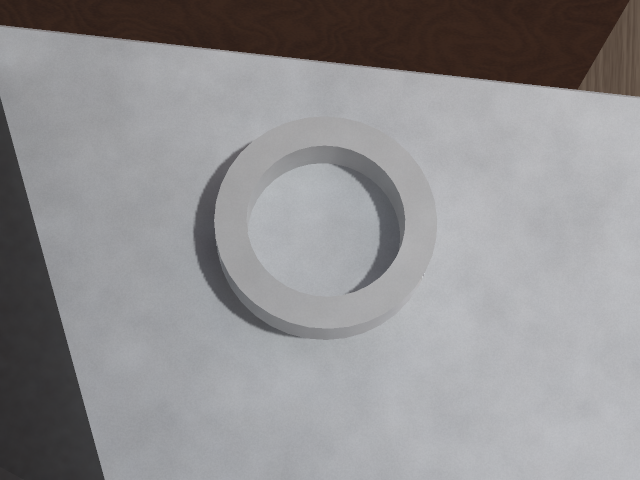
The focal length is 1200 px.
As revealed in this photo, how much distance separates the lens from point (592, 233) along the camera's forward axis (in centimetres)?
60.2

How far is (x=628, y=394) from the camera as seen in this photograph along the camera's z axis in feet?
1.897

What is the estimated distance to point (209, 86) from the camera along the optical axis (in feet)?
2.026

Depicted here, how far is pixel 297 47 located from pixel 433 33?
5.07 inches

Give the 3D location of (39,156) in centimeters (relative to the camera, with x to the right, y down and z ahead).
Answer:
(-14.1, -4.2, 60.3)

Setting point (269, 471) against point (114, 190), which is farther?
point (114, 190)

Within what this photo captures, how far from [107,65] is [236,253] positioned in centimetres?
13.0

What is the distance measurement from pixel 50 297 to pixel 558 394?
0.806 feet

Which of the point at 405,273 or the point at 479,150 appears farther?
the point at 479,150

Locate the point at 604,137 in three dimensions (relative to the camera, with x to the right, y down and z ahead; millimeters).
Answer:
(147, -53, 618)

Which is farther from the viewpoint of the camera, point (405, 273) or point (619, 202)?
point (619, 202)

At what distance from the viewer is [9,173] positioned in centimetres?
54.5

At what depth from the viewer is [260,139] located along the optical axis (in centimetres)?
58.4

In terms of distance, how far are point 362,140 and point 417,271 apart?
7.1 cm

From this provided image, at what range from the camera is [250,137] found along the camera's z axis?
61.0 cm

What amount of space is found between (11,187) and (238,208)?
4.18 inches

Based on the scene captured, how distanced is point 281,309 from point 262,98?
0.395 feet

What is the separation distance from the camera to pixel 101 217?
594 millimetres

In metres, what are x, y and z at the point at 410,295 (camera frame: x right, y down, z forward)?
(0.043, 0.027, 0.575)

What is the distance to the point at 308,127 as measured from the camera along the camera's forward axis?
1.926ft

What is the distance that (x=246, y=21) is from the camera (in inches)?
41.13
